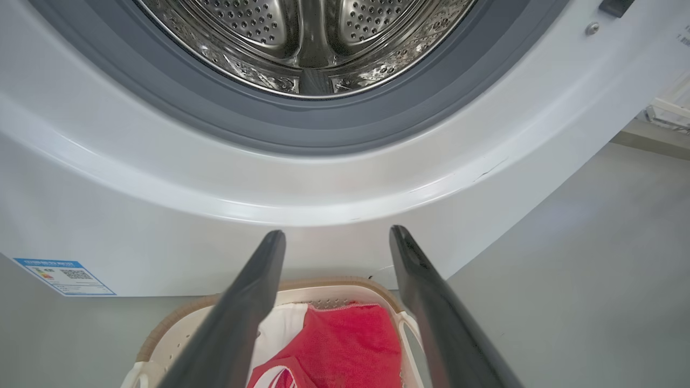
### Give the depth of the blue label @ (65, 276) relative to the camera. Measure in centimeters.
around 28.6 cm

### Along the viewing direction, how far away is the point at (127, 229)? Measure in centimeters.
around 23.1 cm

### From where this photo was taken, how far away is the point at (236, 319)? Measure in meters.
around 0.070 m

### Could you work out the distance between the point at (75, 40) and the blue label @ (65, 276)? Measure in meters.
around 0.301 m

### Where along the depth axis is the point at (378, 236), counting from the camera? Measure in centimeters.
around 31.3 cm

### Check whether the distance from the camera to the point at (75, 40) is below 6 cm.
no

